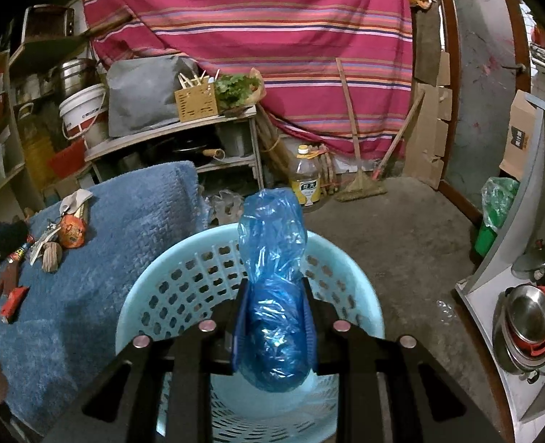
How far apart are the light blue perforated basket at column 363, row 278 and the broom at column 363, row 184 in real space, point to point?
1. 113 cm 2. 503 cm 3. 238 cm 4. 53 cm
1.
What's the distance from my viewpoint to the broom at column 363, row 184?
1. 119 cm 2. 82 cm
1.
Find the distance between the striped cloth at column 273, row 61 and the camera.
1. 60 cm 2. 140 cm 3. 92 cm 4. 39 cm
3.
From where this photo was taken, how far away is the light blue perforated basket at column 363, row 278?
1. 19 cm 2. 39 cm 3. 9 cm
1.
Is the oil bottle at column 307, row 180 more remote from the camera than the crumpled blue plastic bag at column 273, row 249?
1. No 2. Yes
2.
